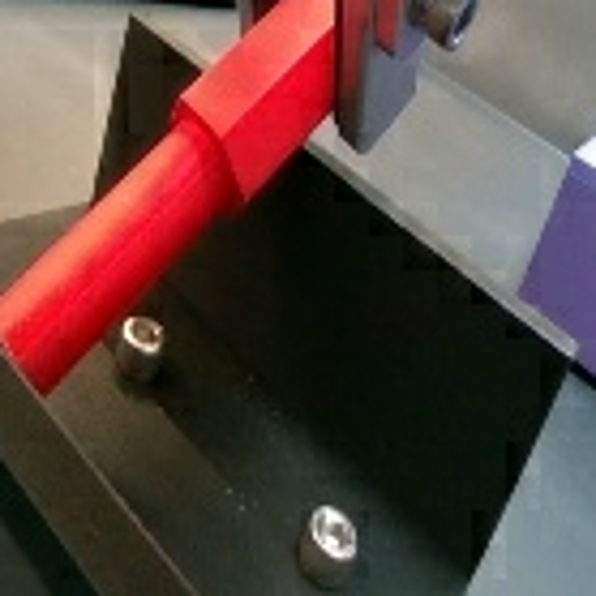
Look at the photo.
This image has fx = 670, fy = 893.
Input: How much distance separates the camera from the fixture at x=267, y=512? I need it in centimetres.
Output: 13.0
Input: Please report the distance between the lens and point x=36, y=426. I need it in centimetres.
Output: 8.0
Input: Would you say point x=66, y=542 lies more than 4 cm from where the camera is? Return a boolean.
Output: True
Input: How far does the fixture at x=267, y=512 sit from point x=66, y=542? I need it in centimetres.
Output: 5.9
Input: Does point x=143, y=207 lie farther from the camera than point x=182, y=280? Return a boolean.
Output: False
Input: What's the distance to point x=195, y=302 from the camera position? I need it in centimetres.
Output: 16.6
